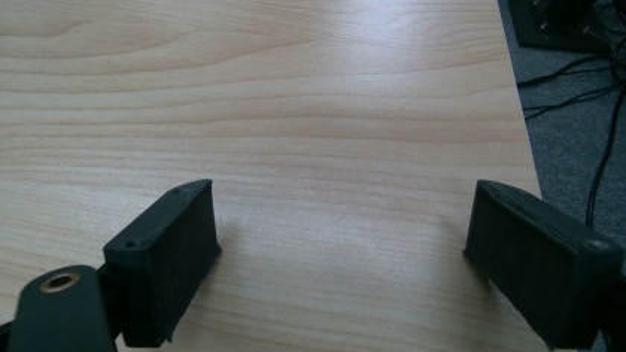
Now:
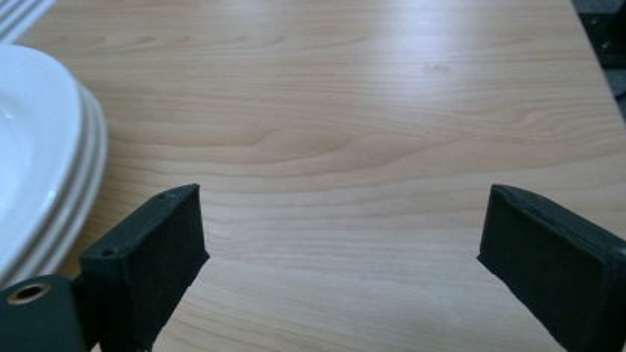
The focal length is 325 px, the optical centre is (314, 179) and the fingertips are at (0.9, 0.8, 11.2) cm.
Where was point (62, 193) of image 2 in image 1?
out of view
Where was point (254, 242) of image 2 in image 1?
[9, 151]
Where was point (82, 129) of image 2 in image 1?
out of view
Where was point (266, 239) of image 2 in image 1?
[27, 147]
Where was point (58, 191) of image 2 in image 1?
out of view
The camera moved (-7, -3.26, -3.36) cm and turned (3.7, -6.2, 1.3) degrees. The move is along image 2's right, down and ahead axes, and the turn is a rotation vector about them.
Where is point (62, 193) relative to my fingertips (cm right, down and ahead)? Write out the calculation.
Match in image 1: out of view, so can't triangulate
Estimated depth ≈ 13.5 cm
Right of the camera = (x − centre x) × depth ÷ focal length = (62 − 314) × 13.5 ÷ 325 = -10.5 cm
Down from the camera = (y − centre y) × depth ÷ focal length = (193 − 179) × 13.5 ÷ 325 = 0.6 cm
Offset = (right, down, depth) − fingertips = (-10.5, 0.6, 13.5) − (0.9, 0.8, 11.2) = (-11.4, -0.2, 2.3) cm
Would the fingertips close on that exact spot? no
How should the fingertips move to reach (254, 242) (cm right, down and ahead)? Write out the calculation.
Match in image 1: (9, 151)
Lens distortion: small
Corrected for the turn = (9, 151) rotated by (-3.7, 6.2, -1.3) degrees = (70, 180)
Parallax in x = 70 − 254 = -184 px
Pixels from centre = 70 − 314 = -244 px
Depth = (focal length × move right − pixels from centre × move ahead) ÷ parallax = (325 × (-7) − (-244) × (-3.36)) ÷ (-184) = (-2275 − 819.84) ÷ (-184) = -3094.84 ÷ (-184) = 16.8 cm
Right of the camera = (x − centre x) × depth ÷ focal length = (254 − 314) × 16.8 ÷ 325 = -3.1 cm
Down from the camera = (y − centre y) × depth ÷ focal length = (242 − 179) × 16.8 ÷ 325 = 3.3 cm
Offset = (right, down, depth) − fingertips = (-3.1, 3.3, 16.8) − (0.9, 0.8, 11.2) = (-4.0, 2.5, 5.6) cm
Would the fingertips close on that exact spot? no
